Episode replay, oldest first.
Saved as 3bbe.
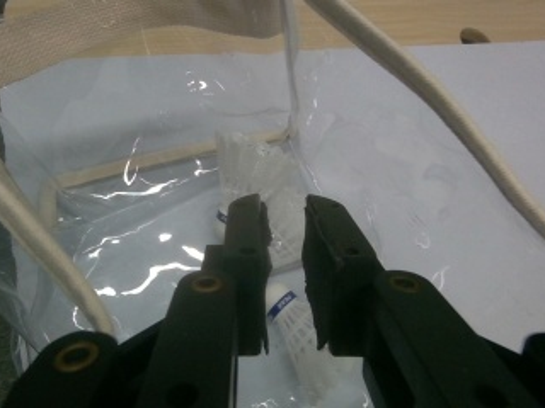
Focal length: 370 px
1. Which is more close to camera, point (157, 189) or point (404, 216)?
point (157, 189)
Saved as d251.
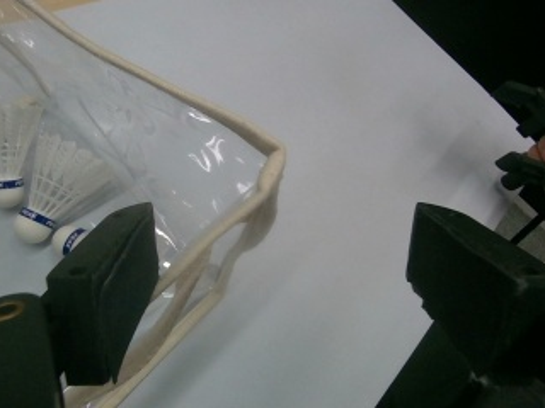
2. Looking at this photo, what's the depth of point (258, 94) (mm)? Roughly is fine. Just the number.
427
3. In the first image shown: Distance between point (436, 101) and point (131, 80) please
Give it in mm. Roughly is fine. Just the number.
265
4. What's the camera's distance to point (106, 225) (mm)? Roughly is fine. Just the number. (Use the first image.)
263
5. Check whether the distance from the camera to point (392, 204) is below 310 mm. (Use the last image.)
No.
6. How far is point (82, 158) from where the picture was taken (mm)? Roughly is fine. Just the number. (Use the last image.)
299
